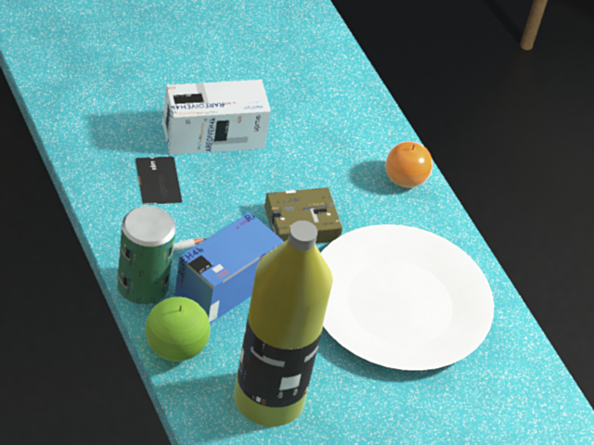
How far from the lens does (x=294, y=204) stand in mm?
2239

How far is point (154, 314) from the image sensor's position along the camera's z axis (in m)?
2.042

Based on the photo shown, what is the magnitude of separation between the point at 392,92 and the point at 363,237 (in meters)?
1.411

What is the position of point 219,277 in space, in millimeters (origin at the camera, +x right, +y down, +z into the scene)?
(-96, 68, 2072)

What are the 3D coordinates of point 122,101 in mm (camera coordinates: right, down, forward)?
(-247, -171, 2365)

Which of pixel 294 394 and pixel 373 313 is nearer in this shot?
pixel 294 394

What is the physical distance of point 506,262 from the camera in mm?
3322

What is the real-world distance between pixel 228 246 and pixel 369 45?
1661mm

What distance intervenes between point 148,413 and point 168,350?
96.1 centimetres

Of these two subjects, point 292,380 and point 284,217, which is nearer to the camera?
point 292,380

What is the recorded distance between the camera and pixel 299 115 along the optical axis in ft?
7.854

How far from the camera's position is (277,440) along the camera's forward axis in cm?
201.8

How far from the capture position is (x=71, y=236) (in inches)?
126.66

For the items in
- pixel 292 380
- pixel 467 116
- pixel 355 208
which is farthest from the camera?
pixel 467 116

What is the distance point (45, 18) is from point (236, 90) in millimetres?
346

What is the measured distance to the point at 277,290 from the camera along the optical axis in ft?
6.087

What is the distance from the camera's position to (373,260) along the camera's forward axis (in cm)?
222.3
